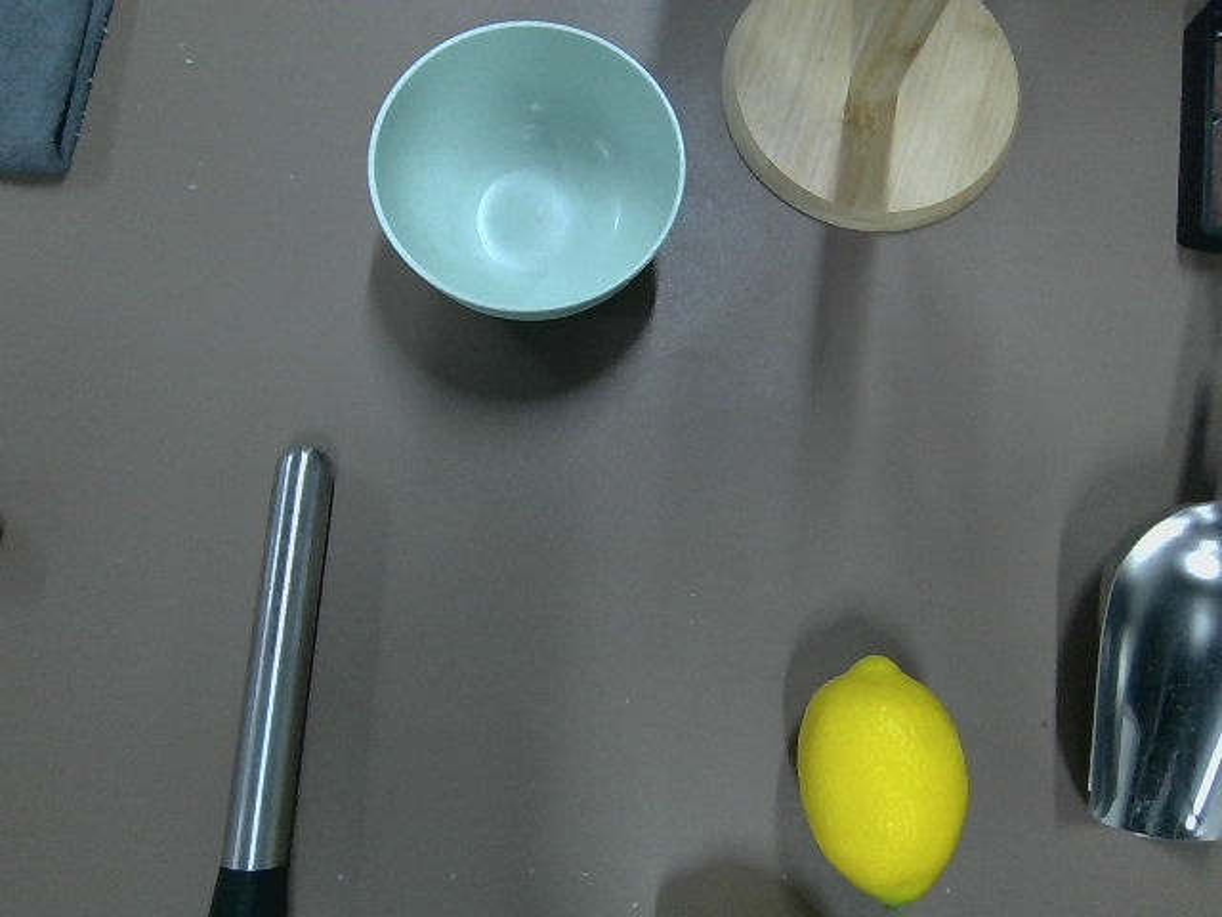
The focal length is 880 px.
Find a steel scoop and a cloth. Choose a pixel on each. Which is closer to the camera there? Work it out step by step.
Steel scoop: pixel (1156, 746), depth ≈ 37.8 cm
Cloth: pixel (48, 37), depth ≈ 42.6 cm
Comparison: 37.8 < 42.6
Closer: steel scoop
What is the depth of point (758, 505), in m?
0.407
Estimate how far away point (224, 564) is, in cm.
39.2
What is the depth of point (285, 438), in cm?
40.4
